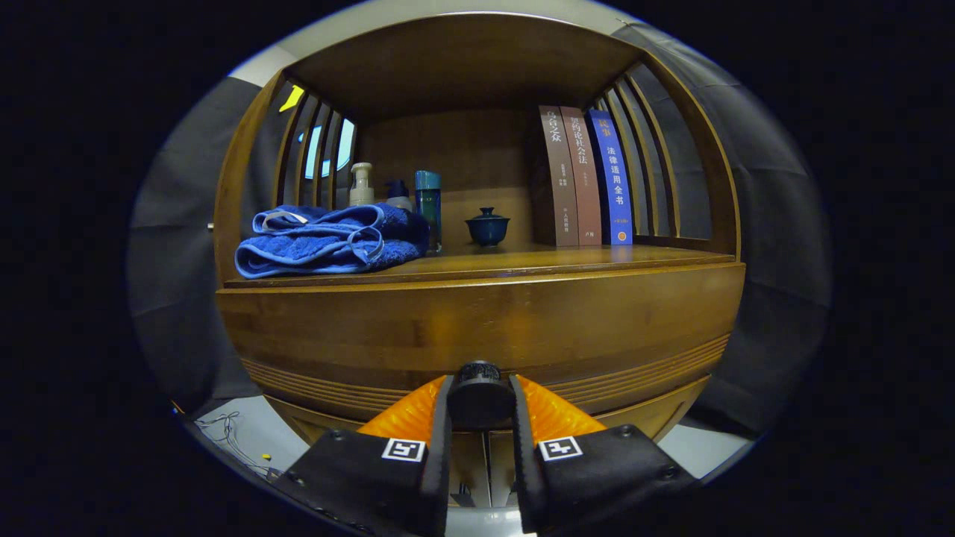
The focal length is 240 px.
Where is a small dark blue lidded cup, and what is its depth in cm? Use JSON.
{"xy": [487, 226], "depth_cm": 37.4}
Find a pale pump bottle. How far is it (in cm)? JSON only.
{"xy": [362, 186], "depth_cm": 34.7}
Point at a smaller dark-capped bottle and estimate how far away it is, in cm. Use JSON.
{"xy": [398, 194], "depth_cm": 37.0}
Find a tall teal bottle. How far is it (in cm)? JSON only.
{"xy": [428, 209], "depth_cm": 34.7}
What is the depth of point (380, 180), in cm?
46.0
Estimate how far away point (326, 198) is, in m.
0.35
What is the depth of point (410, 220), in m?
0.25
